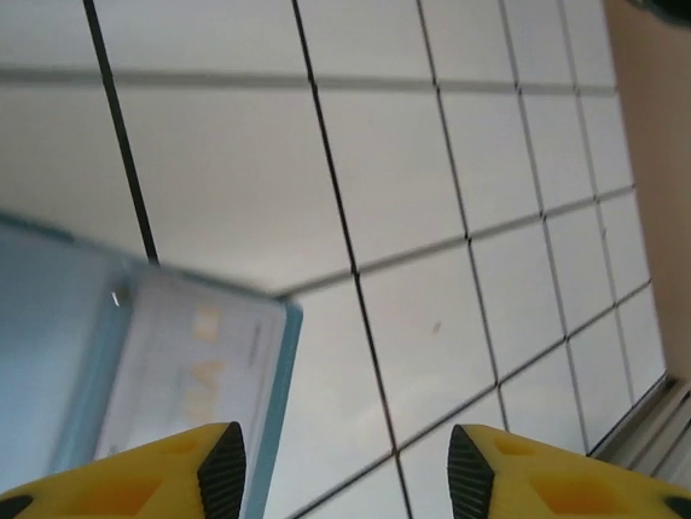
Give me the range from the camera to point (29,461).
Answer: 15.0 cm
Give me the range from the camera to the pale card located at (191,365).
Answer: 18.6 cm
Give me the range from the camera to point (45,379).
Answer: 15.4 cm
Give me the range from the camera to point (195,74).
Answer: 20.7 cm
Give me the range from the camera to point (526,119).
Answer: 37.5 cm
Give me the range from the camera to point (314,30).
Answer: 25.1 cm
